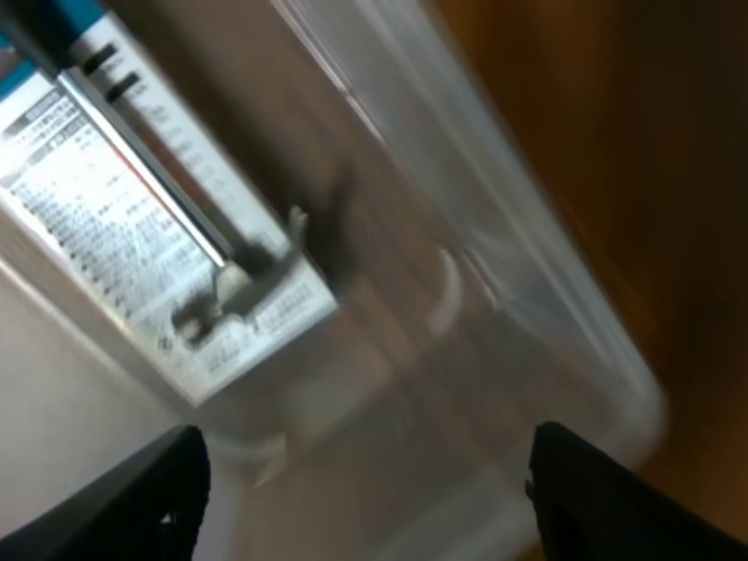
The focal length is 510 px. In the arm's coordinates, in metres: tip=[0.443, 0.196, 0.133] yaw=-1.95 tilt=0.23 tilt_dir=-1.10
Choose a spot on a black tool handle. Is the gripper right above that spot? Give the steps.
Black tool handle: at (30, 22)
Spot straight below the gripper: (317, 292)
Error right in the image ≈ -0.091 m
Error up in the image ≈ 0.097 m
Image right, in the arm's axes = (cos(yaw), sin(yaw)) = (cos(-1.95), sin(-1.95)) = (-0.370, -0.929)
Image up, in the arm's axes = (-sin(yaw), cos(yaw)) = (0.929, -0.370)
Move = error right × image right + error up × image up = -0.091 × (-0.370, -0.929) + 0.097 × (0.929, -0.370) = (0.124, 0.049) m
New position = tip + move = (0.443, 0.196) + (0.124, 0.049) = (0.567, 0.245) m
Length of the move = √(0.124² + 0.049²) = 0.133 m
Lined up (within 0.02 m)? 0.133 ≥ 0.02, so no
